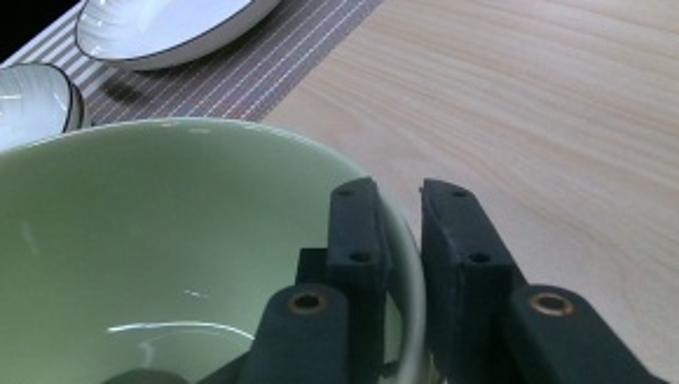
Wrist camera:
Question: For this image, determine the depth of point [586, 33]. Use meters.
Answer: around 0.235 m

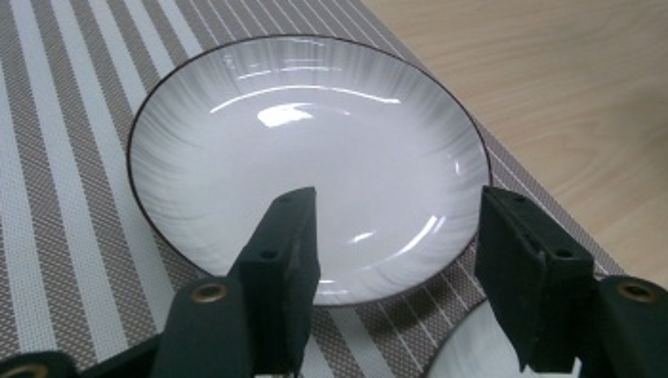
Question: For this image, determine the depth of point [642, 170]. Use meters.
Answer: around 0.284 m

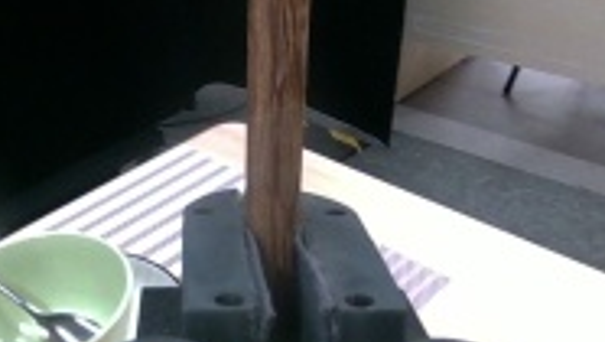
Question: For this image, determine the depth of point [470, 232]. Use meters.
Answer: around 0.546 m

